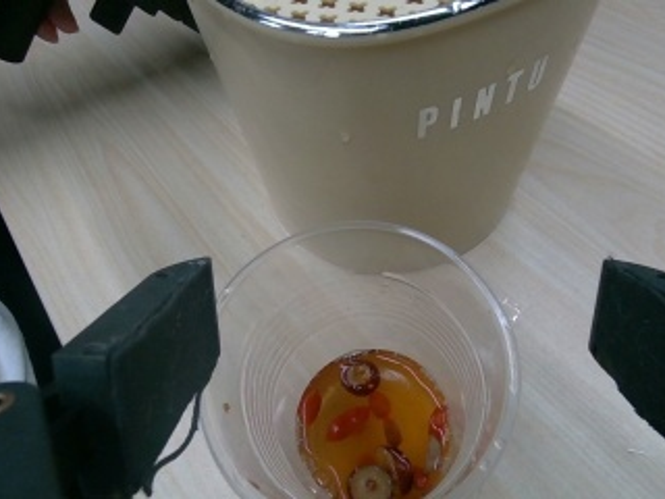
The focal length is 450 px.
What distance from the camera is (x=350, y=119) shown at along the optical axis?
0.13m

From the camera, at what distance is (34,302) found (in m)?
0.29

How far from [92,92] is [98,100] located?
0.040 feet

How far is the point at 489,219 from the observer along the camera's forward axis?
206 mm

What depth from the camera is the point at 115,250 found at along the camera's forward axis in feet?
0.80

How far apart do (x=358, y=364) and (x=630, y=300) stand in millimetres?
96

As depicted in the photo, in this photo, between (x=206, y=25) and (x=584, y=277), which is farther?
(x=584, y=277)

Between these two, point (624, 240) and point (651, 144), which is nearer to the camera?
point (624, 240)

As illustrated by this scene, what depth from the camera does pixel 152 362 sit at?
2.78 inches

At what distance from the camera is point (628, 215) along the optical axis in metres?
0.22

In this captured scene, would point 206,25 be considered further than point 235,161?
No

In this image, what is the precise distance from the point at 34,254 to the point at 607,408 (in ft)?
0.93

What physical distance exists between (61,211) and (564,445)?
0.910ft

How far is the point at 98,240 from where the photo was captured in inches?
9.80

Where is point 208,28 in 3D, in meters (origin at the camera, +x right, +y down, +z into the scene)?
(-0.036, -0.065, 0.136)

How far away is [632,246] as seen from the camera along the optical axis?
208 mm

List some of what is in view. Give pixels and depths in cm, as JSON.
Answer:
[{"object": "beige container", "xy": [389, 115], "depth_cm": 13.0}]

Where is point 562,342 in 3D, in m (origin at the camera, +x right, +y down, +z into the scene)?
(0.099, 0.040, 0.187)
